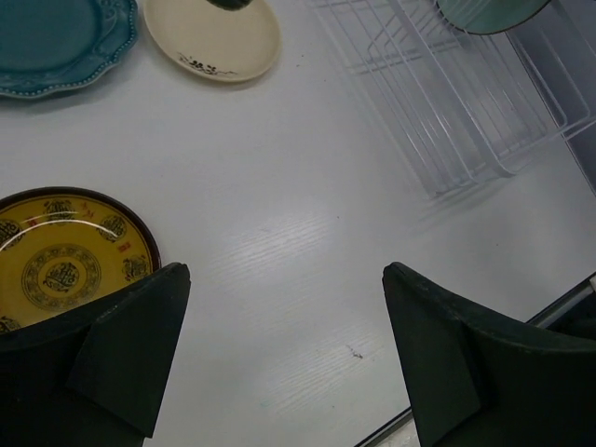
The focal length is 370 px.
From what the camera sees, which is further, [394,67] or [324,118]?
[394,67]

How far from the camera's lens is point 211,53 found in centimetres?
40.4

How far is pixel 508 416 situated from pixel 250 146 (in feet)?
1.172

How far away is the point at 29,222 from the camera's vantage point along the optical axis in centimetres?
28.6

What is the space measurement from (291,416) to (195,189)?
229mm

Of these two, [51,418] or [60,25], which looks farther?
[60,25]

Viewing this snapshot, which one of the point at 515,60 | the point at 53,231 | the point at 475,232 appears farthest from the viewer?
the point at 515,60

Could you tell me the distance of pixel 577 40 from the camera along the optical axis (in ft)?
2.021

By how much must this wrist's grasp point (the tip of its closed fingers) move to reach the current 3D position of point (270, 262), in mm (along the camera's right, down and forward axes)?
(-24, 17, 211)

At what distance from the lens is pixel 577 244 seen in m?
0.547

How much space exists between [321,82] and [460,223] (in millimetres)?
253

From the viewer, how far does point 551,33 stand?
0.643 metres

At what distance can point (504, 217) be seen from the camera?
504 millimetres

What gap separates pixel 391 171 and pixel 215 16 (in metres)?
0.277

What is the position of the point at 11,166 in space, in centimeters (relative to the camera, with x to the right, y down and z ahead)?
(-24.0, -5.2, 29.9)

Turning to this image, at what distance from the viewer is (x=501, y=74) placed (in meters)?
0.600

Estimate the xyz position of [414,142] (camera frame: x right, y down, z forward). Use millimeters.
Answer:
(151, -114, 480)

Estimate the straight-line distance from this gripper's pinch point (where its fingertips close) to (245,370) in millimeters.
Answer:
210

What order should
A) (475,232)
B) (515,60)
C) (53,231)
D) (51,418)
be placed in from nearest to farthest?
(51,418)
(53,231)
(475,232)
(515,60)

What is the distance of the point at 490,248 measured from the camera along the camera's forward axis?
1.567 feet

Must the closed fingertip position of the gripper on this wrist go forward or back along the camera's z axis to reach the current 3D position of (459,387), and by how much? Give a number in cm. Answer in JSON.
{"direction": "back", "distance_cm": 6.8}

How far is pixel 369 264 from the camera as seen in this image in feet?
1.318

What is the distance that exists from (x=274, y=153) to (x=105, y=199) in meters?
0.173

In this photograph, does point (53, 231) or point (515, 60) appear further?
point (515, 60)

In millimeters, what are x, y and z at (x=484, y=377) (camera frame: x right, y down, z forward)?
(36, 29, 70)

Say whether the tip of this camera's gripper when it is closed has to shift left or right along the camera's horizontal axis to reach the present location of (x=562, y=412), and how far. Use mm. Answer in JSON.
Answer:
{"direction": "right", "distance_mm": 45}

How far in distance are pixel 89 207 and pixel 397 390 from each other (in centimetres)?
33.9
